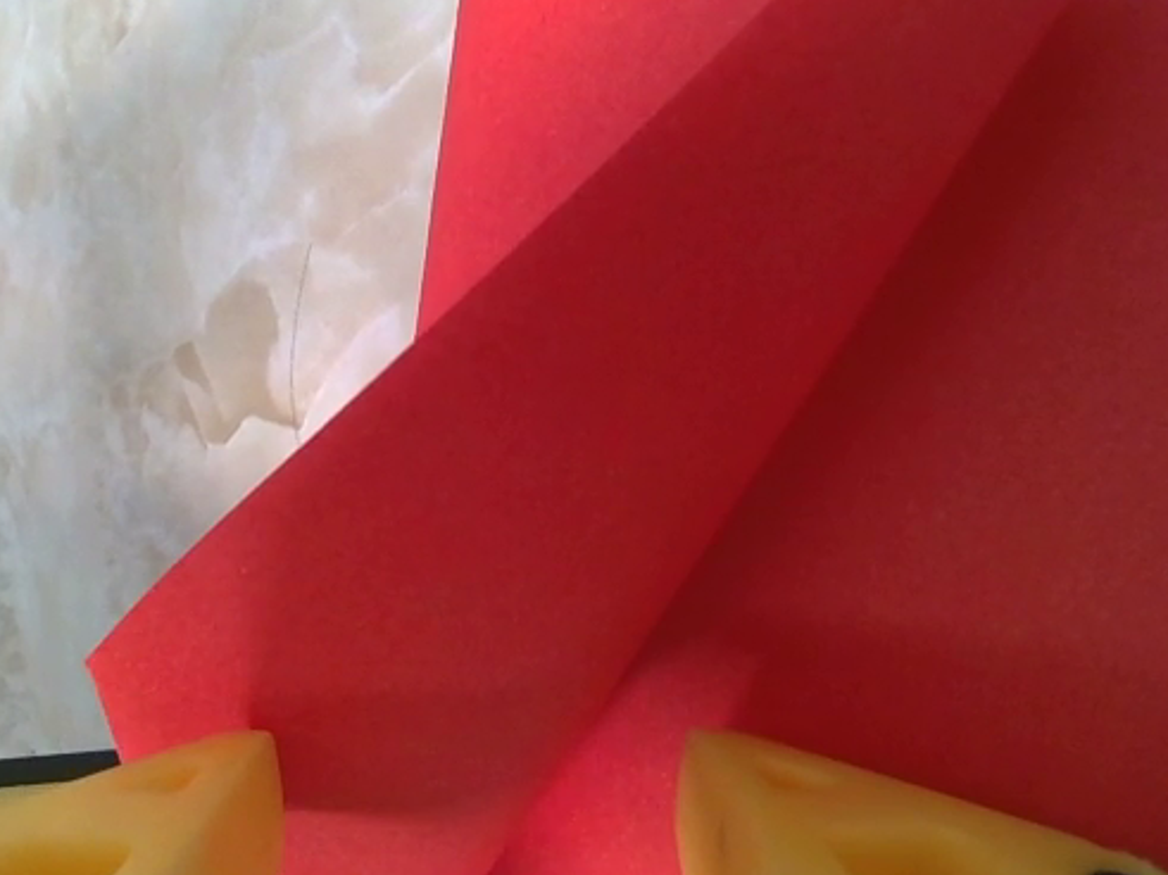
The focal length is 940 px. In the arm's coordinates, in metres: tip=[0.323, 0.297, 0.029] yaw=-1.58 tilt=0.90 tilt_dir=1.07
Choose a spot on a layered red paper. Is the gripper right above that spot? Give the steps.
Layered red paper: at (805, 417)
Spot straight below the gripper: (494, 770)
Error right in the picture ≈ 0.027 m
Error up in the picture ≈ 0.036 m
Picture right, in the arm's axes = (cos(yaw), sin(yaw)) = (cos(-1.58), sin(-1.58)) = (-0.009, -1.000)
Picture up, in the arm's axes = (-sin(yaw), cos(yaw)) = (1.000, -0.009)
Move = error right · picture right + error up · picture up = 0.027 · (-0.009, -1.000) + 0.036 · (1.000, -0.009) = (0.036, -0.027) m
Target = tip + move = (0.323, 0.297) + (0.036, -0.027) = (0.359, 0.270) m
Length of the move = √(0.036² + (-0.027)²) = 0.045 m
Lined up (within 0.02 m)? 0.045 ≥ 0.02, so no
